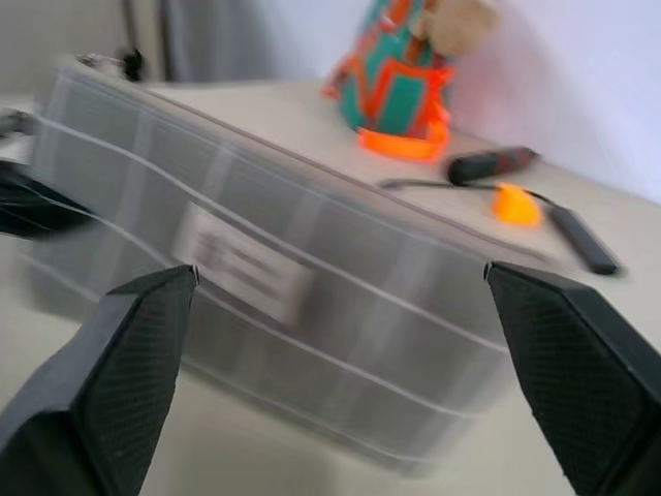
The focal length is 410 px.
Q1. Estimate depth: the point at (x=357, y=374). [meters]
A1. ~0.192 meters

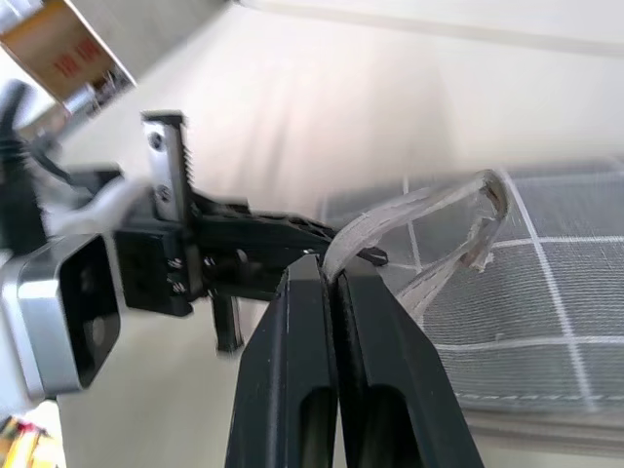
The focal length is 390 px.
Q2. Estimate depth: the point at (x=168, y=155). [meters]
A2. ~0.145 meters

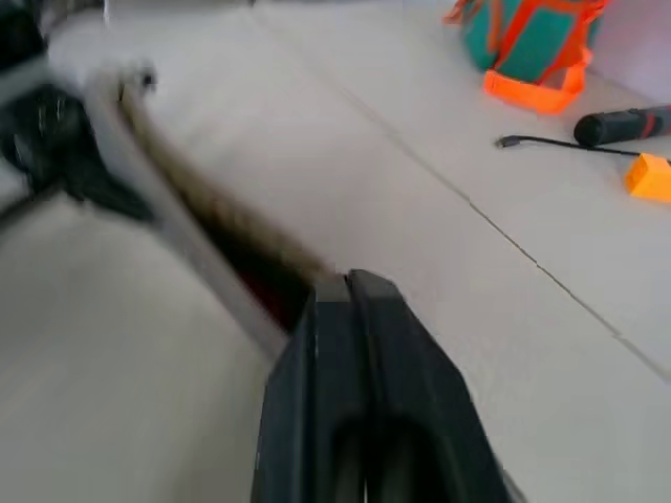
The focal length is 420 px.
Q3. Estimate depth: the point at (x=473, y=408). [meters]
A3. ~0.063 meters

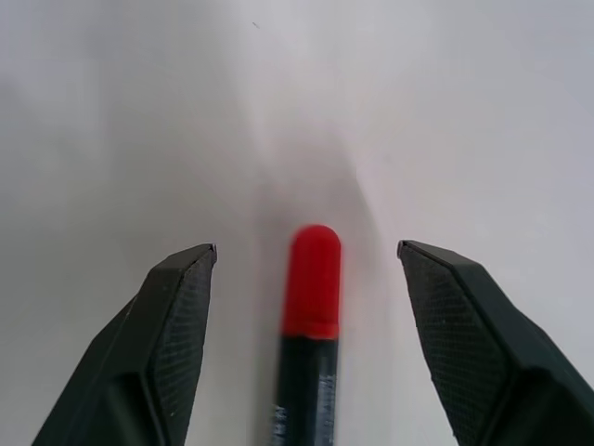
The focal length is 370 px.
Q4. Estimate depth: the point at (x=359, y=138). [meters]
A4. ~0.131 meters

